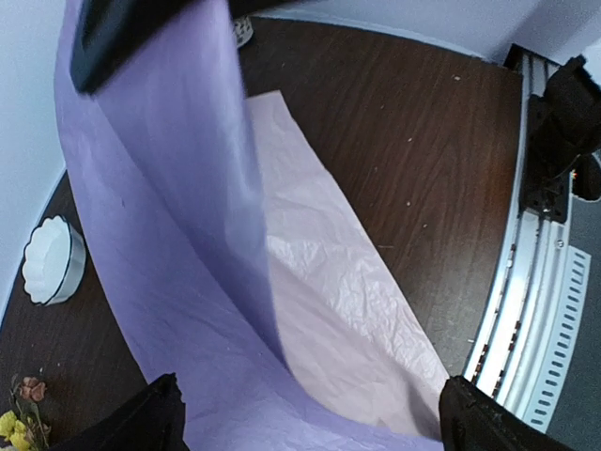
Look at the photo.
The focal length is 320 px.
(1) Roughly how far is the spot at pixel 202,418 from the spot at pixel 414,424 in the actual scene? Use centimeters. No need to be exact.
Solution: About 22 cm apart.
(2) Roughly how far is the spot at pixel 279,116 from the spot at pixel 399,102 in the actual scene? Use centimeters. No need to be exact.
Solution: About 17 cm apart.
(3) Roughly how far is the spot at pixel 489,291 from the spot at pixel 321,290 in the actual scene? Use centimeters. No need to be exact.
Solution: About 18 cm apart.
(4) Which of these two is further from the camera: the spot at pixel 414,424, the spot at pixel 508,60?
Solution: I'd go with the spot at pixel 508,60.
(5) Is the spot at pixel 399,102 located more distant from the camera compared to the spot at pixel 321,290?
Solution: yes
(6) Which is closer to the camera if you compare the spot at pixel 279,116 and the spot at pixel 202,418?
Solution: The spot at pixel 202,418.
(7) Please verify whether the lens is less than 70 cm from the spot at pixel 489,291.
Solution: yes
